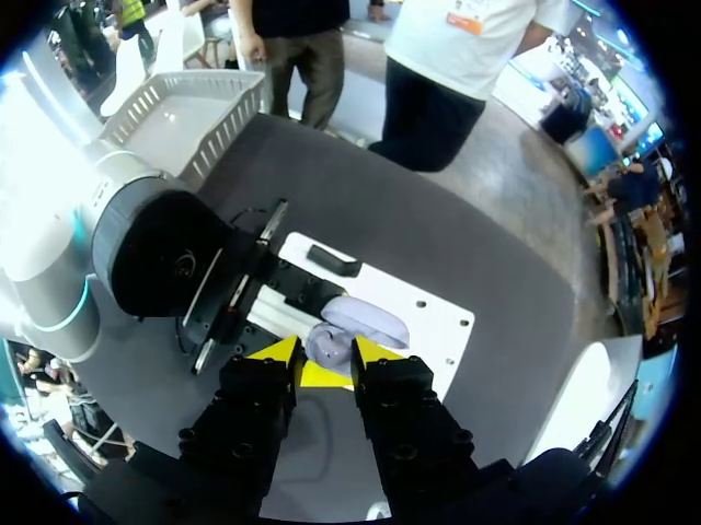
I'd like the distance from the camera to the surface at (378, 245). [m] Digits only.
0.314
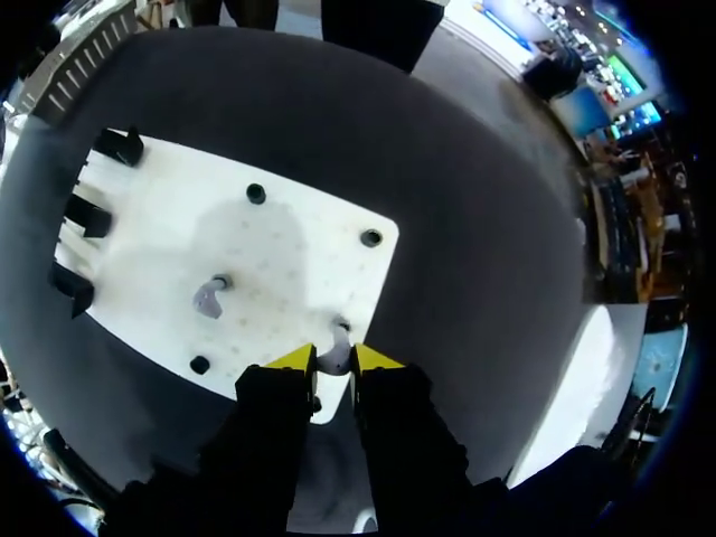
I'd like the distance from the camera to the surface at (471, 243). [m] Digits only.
0.186
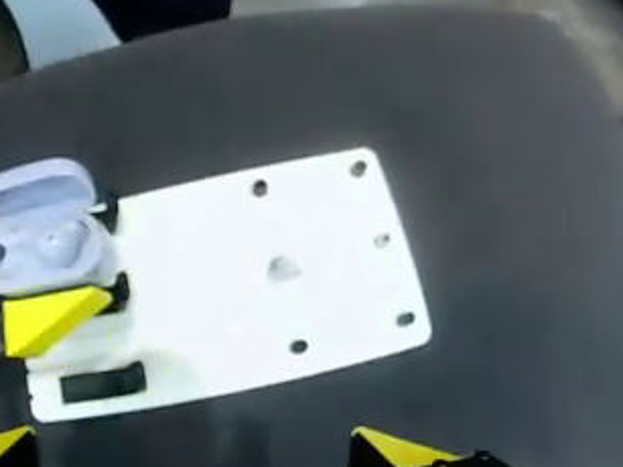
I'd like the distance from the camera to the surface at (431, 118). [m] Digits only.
0.377
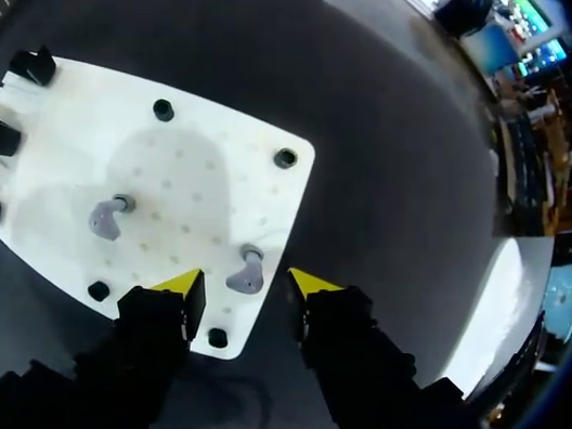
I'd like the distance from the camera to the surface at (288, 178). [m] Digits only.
0.142
